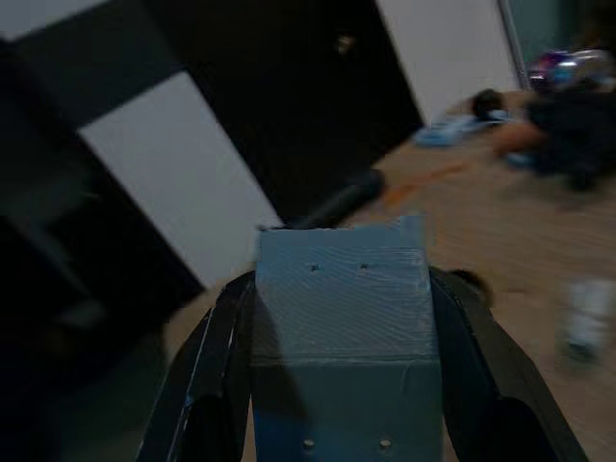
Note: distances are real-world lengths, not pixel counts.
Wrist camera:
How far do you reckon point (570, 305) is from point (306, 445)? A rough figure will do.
About 33 cm apart.

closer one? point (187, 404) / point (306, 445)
Point (187, 404), by the look of it.

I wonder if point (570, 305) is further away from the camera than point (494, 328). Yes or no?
yes

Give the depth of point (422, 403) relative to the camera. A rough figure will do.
About 9 cm.

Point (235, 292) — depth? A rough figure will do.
Roughly 10 cm.

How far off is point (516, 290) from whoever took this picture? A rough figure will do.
About 38 cm from the camera.

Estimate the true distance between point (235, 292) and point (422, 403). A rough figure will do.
They're about 5 cm apart.

